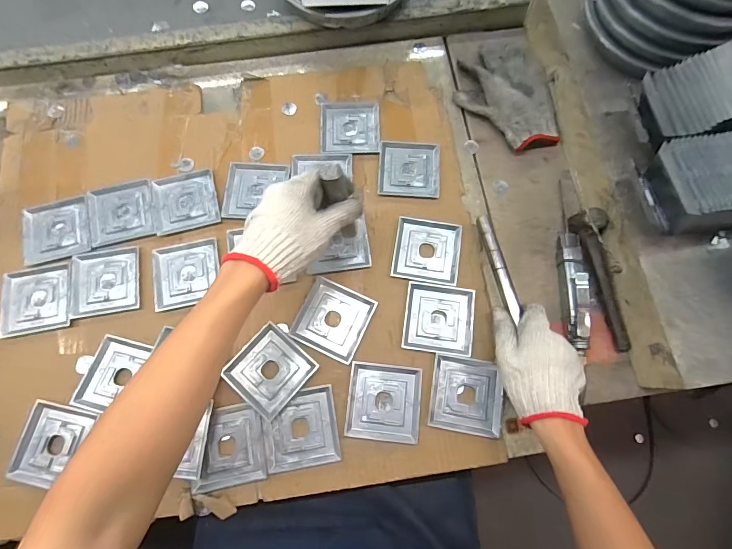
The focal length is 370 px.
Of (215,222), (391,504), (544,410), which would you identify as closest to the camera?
(544,410)

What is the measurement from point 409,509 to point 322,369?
0.204 m

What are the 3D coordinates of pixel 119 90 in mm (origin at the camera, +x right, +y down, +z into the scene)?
(-392, -293, 590)

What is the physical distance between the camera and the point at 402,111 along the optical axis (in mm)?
579

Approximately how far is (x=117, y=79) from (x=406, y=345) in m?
0.625

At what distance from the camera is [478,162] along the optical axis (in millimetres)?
566

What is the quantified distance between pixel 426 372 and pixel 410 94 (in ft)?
1.400

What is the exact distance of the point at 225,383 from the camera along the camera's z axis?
0.468 meters

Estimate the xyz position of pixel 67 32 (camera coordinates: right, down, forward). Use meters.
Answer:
(-0.503, -0.408, 0.625)

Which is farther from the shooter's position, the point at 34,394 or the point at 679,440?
the point at 679,440

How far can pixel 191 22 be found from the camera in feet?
2.012

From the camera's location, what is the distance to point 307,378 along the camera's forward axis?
18.47 inches

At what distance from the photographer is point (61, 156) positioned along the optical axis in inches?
22.19

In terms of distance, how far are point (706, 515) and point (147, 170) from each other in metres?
1.683

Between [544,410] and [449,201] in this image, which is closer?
[544,410]

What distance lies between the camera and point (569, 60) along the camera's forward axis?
1.740ft

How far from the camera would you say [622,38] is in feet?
1.628

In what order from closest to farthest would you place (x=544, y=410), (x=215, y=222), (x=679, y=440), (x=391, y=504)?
(x=544, y=410), (x=391, y=504), (x=215, y=222), (x=679, y=440)

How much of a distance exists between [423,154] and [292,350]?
342 millimetres

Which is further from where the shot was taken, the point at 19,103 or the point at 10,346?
the point at 19,103

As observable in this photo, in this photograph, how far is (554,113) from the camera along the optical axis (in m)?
0.569

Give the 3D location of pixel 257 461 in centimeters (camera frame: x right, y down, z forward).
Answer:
(-13.1, 22.5, 44.7)

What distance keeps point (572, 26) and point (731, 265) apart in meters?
0.390
